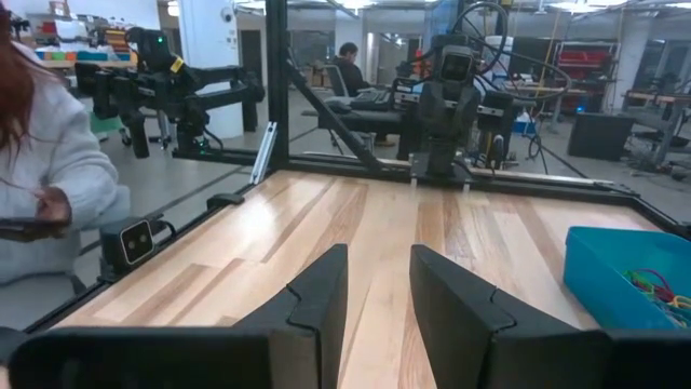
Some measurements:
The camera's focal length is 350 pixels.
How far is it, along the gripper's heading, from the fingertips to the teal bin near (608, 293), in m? approximately 0.189 meters
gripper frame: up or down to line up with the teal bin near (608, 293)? down
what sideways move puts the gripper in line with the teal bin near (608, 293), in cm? right 24.6 centimeters
